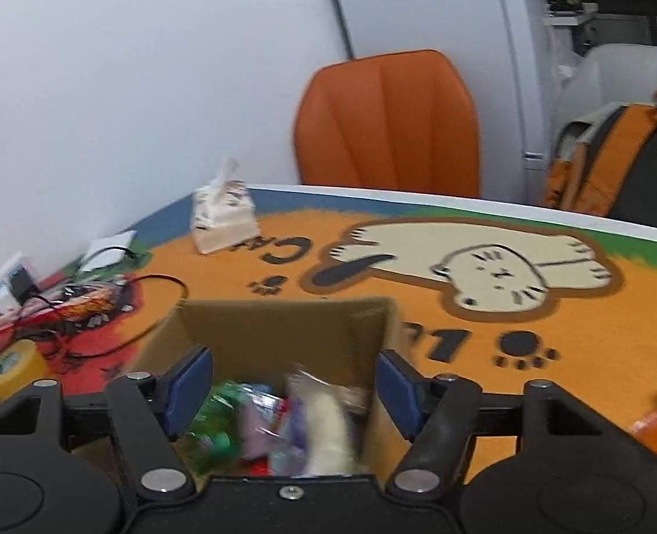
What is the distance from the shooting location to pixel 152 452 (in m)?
0.063

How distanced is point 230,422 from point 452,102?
0.932 m

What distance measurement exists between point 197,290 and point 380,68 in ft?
2.751

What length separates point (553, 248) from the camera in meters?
0.419

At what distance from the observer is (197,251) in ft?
2.000

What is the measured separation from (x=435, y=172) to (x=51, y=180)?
0.875 meters

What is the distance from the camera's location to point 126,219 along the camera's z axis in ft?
2.627

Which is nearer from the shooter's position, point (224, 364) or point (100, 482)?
point (100, 482)

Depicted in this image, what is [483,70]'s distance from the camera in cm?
96.9

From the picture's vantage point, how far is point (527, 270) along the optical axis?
40.1 centimetres

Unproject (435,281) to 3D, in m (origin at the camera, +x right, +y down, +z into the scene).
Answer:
(0.107, 0.015, 0.422)

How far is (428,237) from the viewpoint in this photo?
0.498 meters

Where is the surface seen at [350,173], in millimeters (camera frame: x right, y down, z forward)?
(60, -247, 1123)

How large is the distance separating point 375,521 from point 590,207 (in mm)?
738

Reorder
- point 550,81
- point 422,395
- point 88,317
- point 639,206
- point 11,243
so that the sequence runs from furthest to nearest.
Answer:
point 550,81, point 11,243, point 639,206, point 88,317, point 422,395

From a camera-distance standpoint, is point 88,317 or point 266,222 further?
point 266,222

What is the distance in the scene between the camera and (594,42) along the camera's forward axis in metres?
1.835

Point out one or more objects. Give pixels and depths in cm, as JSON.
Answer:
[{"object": "box", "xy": [279, 329], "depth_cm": 27.4}]
